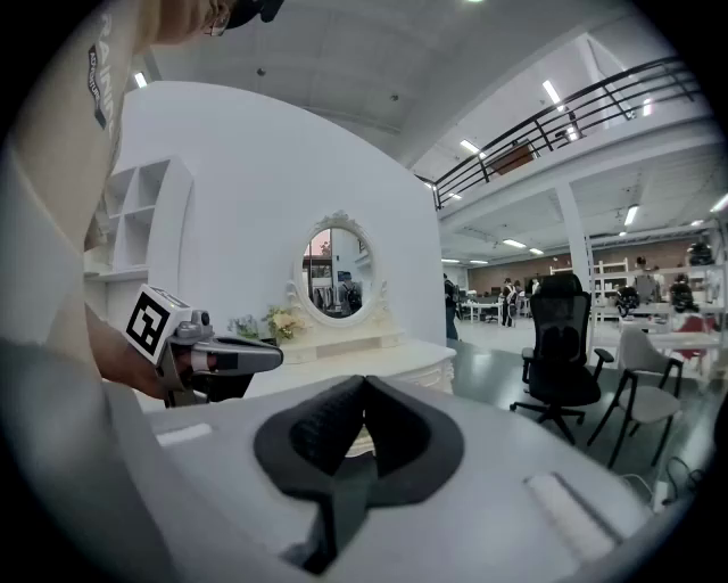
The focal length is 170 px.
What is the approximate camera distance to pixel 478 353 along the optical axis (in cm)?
257.1

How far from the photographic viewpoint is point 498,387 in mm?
1511

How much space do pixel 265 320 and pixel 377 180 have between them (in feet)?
4.166

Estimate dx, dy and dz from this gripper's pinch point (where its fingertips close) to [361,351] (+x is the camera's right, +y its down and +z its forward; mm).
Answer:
(-12, 313, 876)

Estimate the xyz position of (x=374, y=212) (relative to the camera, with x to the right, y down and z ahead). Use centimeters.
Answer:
(7.8, -57.0, 120.0)

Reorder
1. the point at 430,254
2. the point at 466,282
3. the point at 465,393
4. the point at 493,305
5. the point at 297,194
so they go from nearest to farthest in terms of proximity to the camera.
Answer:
the point at 297,194 → the point at 430,254 → the point at 465,393 → the point at 493,305 → the point at 466,282

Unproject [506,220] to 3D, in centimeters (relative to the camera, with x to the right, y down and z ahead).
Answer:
(302.6, -147.2, 287.4)

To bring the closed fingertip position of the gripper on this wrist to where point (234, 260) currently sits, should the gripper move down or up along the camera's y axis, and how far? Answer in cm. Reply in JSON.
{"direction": "up", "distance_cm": 22.2}

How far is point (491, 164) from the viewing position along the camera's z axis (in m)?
2.232

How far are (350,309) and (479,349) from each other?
2.964 m

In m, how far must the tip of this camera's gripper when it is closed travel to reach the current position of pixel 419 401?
0.048

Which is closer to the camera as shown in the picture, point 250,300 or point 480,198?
point 250,300

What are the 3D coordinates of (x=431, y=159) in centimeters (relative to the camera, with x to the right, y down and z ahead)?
(210.3, -404.7, 439.8)

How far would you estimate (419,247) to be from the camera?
4.420 ft

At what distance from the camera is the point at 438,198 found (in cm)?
349.2

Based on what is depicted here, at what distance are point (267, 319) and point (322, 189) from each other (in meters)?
0.897

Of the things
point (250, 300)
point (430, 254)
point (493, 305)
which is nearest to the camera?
point (250, 300)

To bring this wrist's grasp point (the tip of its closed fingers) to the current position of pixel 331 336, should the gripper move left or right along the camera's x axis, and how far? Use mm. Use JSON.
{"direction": "left", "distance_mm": 184}

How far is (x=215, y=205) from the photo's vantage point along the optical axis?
801 millimetres

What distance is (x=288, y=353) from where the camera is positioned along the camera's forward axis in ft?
2.643

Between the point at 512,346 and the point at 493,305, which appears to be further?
the point at 493,305

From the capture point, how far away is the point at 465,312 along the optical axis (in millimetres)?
5391

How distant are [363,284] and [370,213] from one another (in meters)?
0.519

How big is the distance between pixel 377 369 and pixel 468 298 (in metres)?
5.777

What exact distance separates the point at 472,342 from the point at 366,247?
3.368 metres

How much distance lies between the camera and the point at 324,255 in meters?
1.074

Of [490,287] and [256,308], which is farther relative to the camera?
[490,287]
